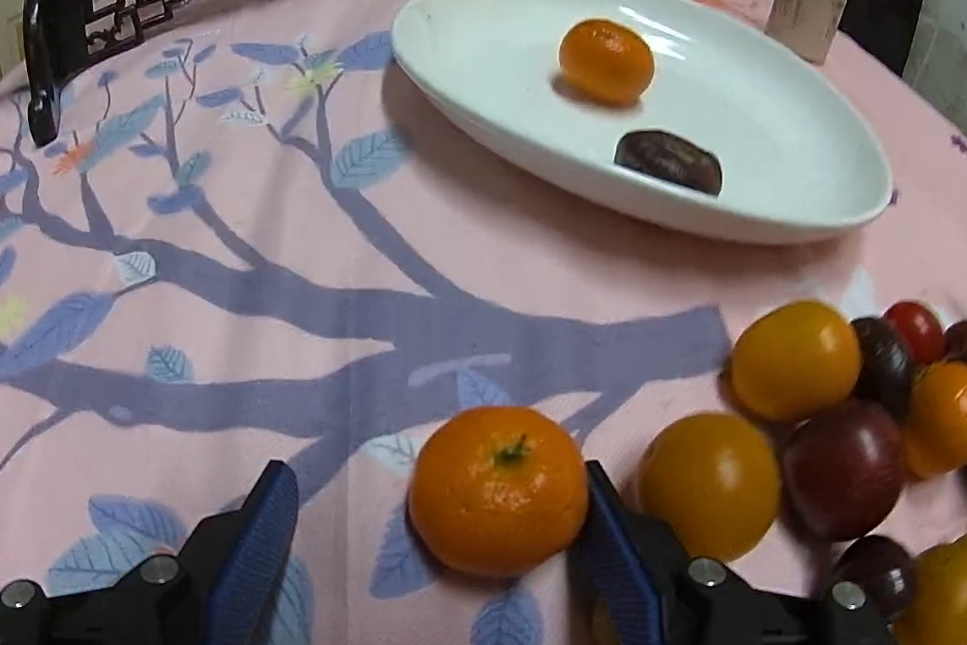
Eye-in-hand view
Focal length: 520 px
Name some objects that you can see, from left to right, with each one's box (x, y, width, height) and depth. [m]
1. small orange fruit: [408, 406, 180, 171]; 0.097 m
2. small orange fruit: [559, 19, 96, 87]; 0.197 m
3. dark brown date: [615, 130, 108, 66]; 0.157 m
4. small orange fruit: [638, 412, 143, 150]; 0.095 m
5. small orange fruit: [729, 300, 133, 122]; 0.112 m

